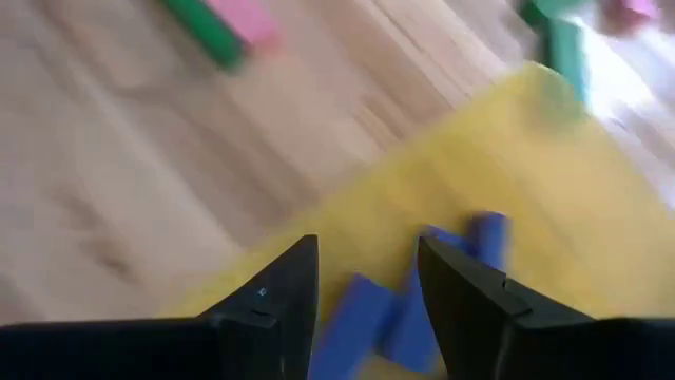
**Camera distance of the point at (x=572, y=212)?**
Roughly 23.6 cm.

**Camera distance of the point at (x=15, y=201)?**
Roughly 17.8 cm.

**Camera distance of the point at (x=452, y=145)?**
Roughly 23.2 cm.

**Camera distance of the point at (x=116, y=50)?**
Roughly 20.7 cm.

